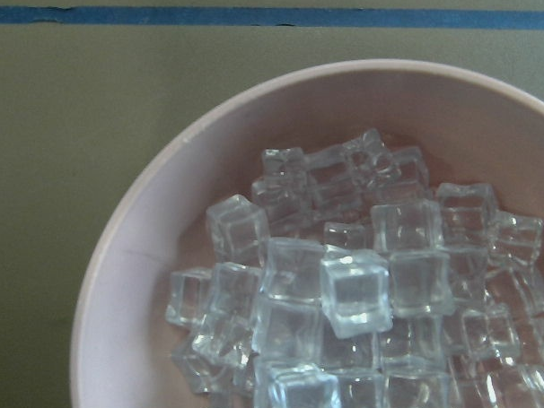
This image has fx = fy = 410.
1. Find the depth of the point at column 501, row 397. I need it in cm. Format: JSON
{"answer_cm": 18.0}
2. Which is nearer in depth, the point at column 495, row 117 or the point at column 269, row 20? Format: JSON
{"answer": "point at column 495, row 117"}
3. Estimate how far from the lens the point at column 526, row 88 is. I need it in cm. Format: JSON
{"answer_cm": 22.7}
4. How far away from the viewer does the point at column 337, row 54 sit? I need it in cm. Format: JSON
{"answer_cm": 22.8}
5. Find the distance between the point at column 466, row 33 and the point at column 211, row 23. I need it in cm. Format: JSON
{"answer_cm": 14.0}
